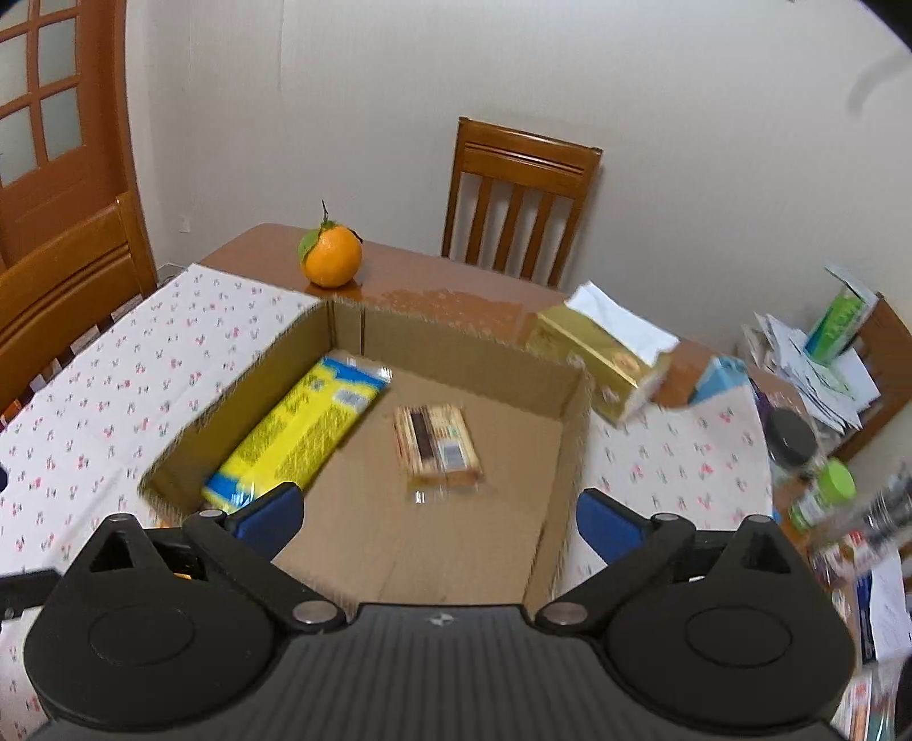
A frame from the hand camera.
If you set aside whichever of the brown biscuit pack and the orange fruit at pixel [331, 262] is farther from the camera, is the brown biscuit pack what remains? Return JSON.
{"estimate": "yes"}

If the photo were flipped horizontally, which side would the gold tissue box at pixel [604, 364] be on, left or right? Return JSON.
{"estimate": "left"}

